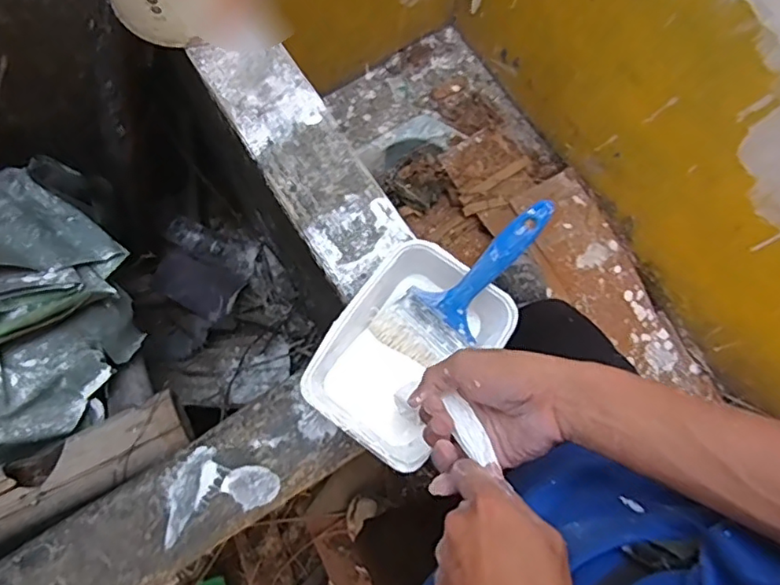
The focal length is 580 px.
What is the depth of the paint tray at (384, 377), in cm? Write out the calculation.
Opposite edges: (465, 265), (346, 434)
True size across the view ≈ 18.2 cm
Apparent size = sqrt((465 - 346)^2 + (434 - 265)^2) = 207 px
Distance from the camera = focal length * true size / apparent size = 580 * 18.2 / 207 = 51.0 cm
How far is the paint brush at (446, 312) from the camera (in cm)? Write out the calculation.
Opposite edges: (371, 333), (554, 209)
True size across the view ≈ 18.8 cm
Apparent size = sqrt((554 - 371)^2 + (333 - 209)^2) = 221 px
Distance from the camera = focal length * true size / apparent size = 580 * 18.8 / 221 = 49.3 cm
